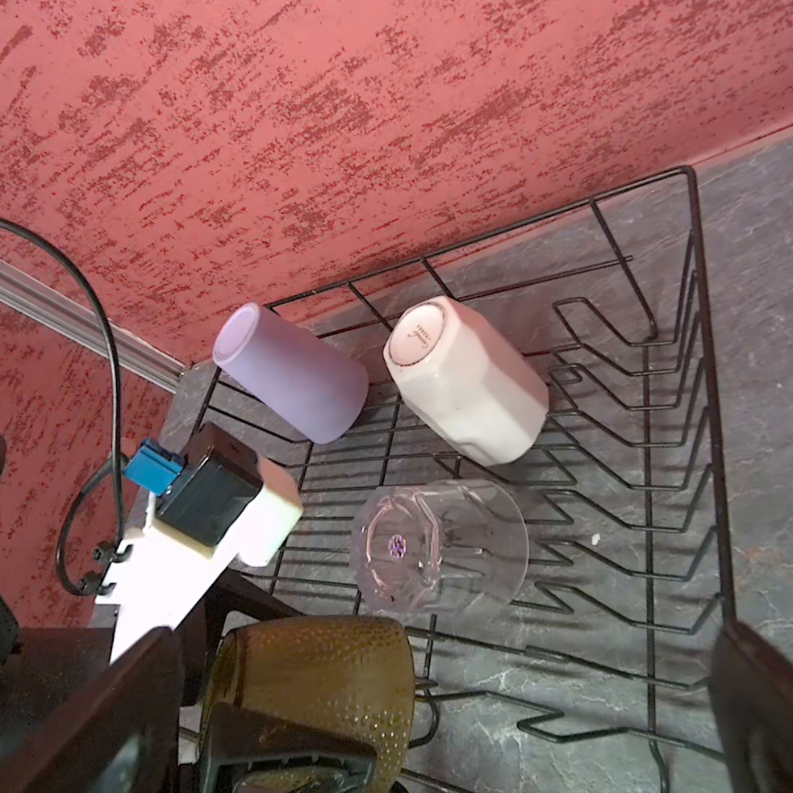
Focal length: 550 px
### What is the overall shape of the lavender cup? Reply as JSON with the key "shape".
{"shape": "tapered cylinder"}

### Determine the length of the lavender cup @ (292,372). Report lengths in m.
~0.143 meters

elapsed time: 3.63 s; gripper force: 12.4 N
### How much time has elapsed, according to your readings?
3.63 s

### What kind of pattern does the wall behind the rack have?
Dark red streaks and blotches

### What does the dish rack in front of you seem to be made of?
It seems to be made of dark metal wire.

